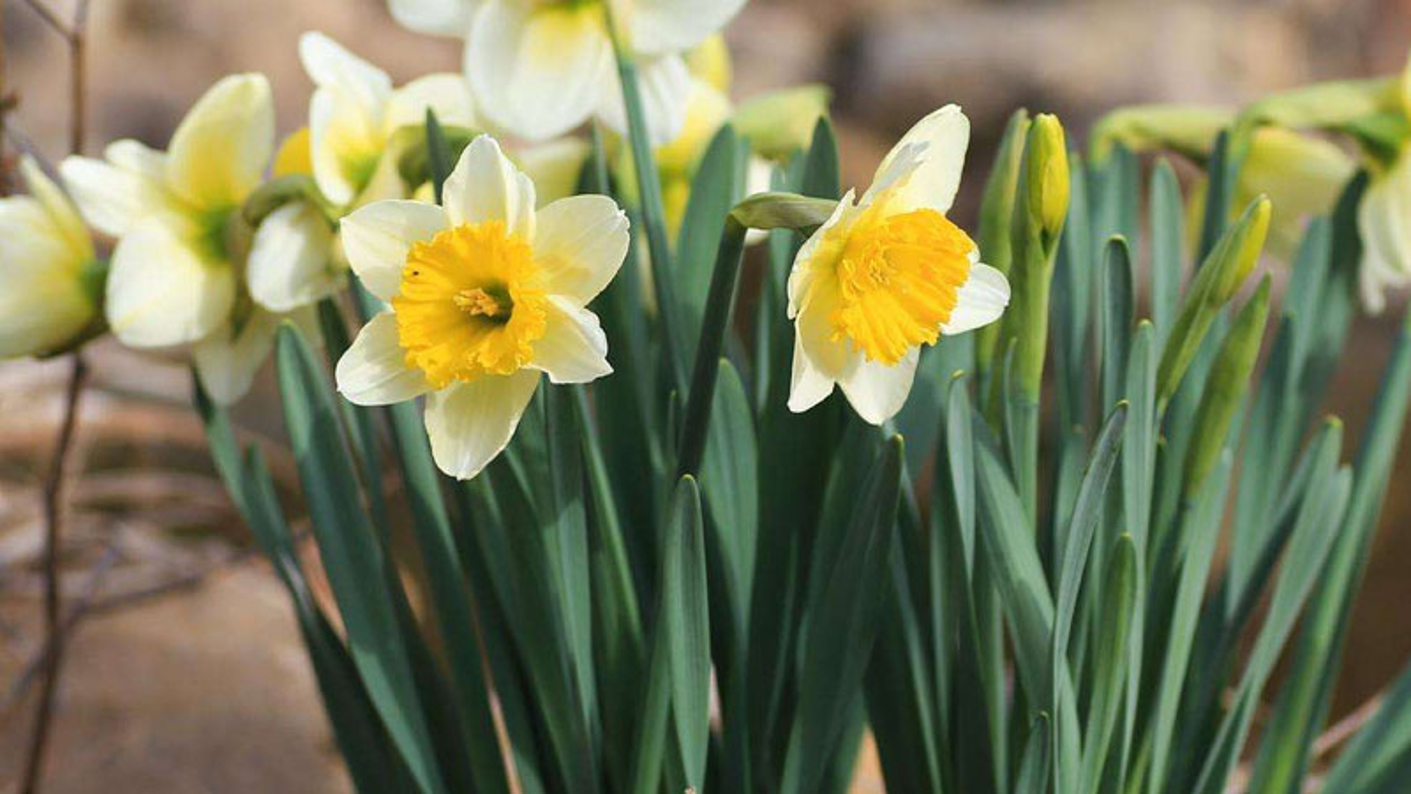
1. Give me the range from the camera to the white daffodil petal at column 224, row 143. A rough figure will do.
Depth: 60 centimetres.
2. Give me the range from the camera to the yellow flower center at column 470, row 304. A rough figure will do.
Depth: 50 centimetres.
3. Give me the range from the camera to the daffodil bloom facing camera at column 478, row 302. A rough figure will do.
Depth: 50 centimetres.
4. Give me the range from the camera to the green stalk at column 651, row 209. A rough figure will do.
Depth: 59 centimetres.
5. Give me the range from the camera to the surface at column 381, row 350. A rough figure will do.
Depth: 51 centimetres.
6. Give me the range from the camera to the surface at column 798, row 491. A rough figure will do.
Depth: 60 centimetres.
